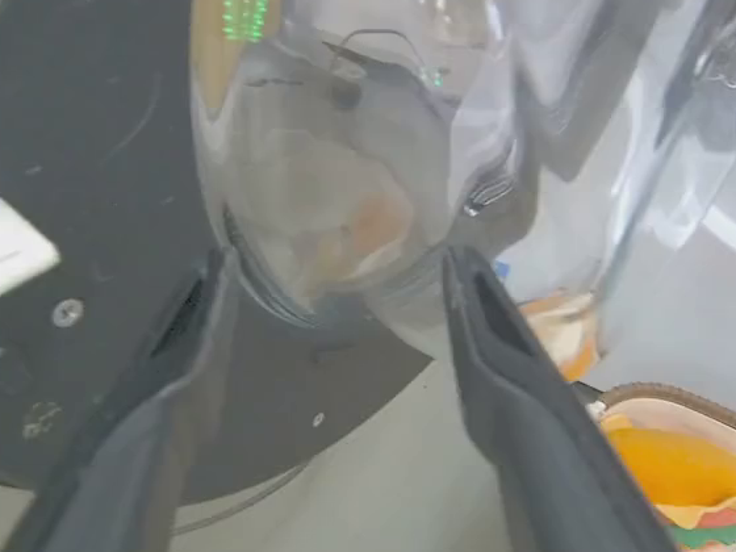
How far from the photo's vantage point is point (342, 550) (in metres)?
0.583

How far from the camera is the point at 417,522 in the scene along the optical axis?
1.993 feet

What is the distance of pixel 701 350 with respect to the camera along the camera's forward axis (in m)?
0.589

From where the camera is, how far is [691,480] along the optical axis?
0.482m

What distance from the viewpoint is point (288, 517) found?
60.2 centimetres

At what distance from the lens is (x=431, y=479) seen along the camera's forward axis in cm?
64.1

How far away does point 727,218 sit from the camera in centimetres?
51.6

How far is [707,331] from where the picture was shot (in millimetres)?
573
